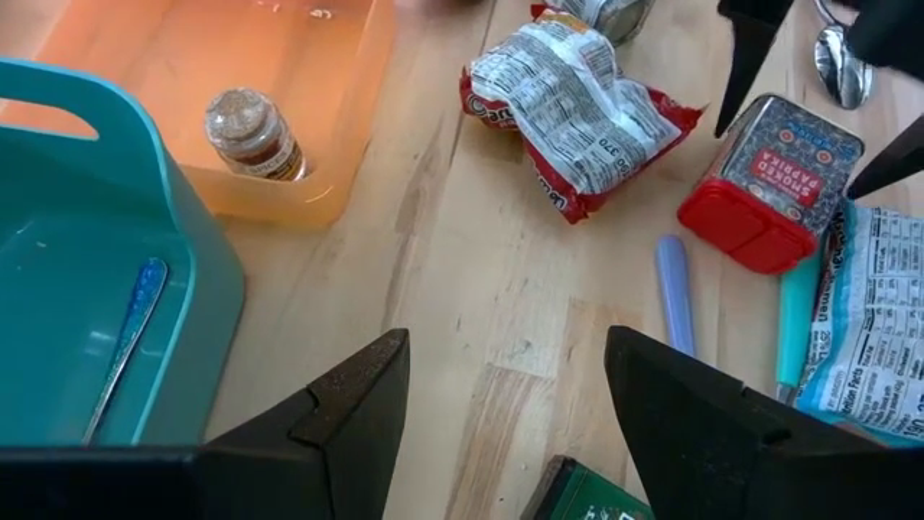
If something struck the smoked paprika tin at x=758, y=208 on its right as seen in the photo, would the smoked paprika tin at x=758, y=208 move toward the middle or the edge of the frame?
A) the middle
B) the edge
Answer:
A) the middle
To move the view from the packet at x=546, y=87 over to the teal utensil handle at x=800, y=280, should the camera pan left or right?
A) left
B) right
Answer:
B) right
